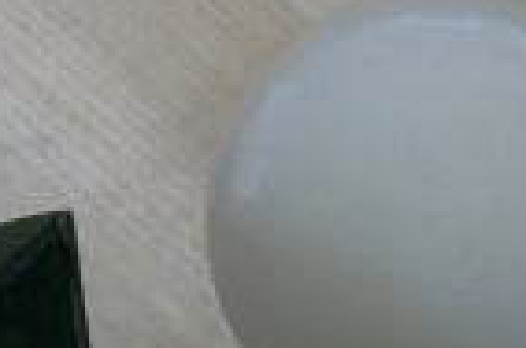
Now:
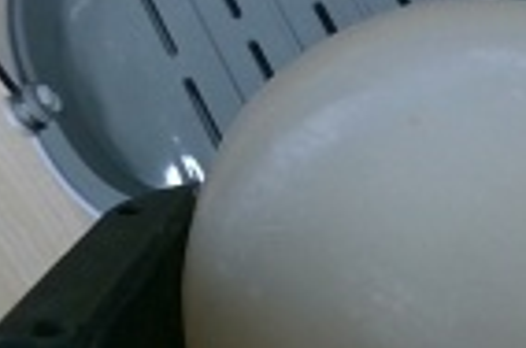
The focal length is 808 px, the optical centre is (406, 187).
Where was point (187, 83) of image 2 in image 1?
out of view
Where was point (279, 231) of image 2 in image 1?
moved
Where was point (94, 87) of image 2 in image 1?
out of view
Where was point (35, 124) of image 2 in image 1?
out of view
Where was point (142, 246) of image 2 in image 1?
on the gripper
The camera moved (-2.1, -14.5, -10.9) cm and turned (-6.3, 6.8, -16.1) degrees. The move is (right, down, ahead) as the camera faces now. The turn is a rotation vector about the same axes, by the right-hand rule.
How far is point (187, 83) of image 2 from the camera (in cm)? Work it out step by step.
In image 1: out of view, so can't triangulate
Depth by eye ≈ 19.0 cm
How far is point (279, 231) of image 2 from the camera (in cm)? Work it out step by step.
In image 1: it moved, so can't triangulate
Depth by eye ≈ 7.7 cm
